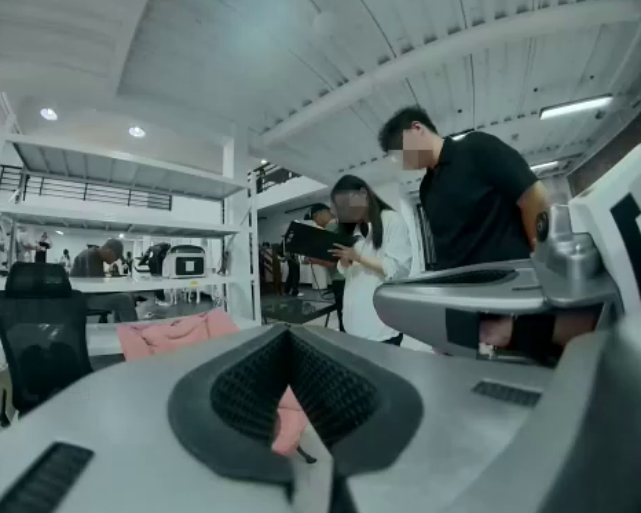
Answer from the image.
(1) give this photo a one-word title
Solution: workshop
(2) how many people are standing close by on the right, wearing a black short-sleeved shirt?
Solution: just one
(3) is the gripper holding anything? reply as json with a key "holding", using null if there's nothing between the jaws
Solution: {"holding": null}
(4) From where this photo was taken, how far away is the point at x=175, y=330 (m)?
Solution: Around 0.91 m
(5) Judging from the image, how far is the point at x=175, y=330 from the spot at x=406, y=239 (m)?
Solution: Around 1.25 m
